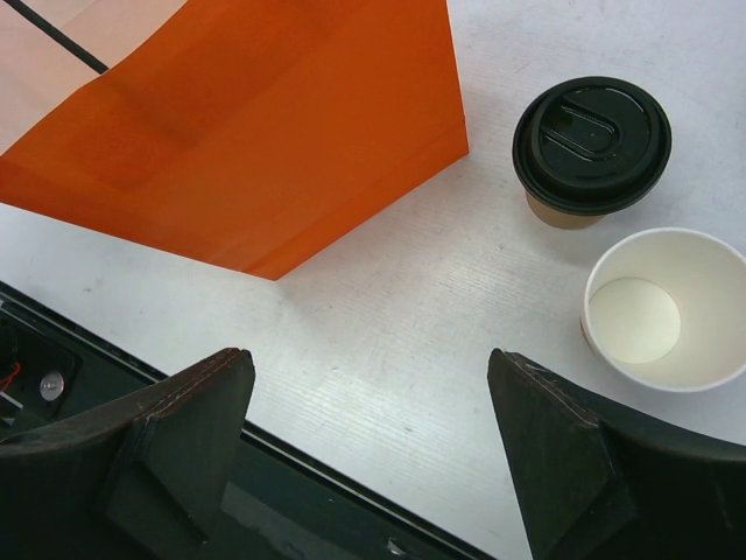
[request] Do you agree or disagree: the gripper isn't to the left of the black round plastic lid in the wrist camera image.
[reply] disagree
[request] Suppose a robot drags the black round plastic lid a little to the right. Relative to the image, is that toward the centre or away from the centre?
[reply] away from the centre
